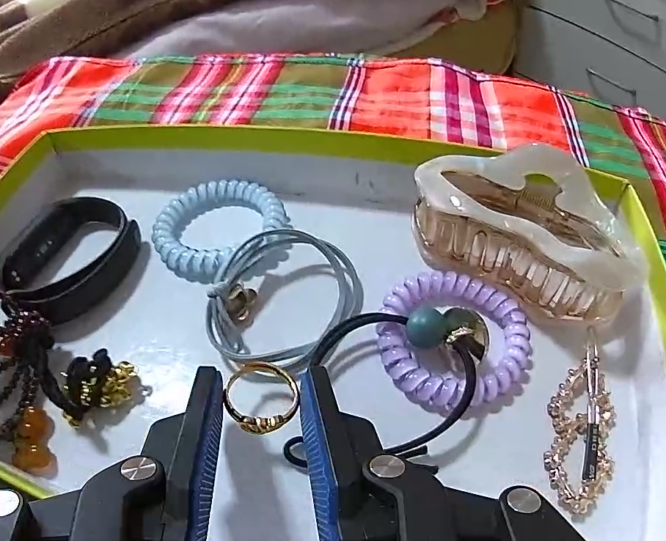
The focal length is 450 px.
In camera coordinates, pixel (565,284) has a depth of 13.3 cm.
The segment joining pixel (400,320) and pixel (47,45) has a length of 46.9 cm.
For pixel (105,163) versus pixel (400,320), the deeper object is pixel (105,163).
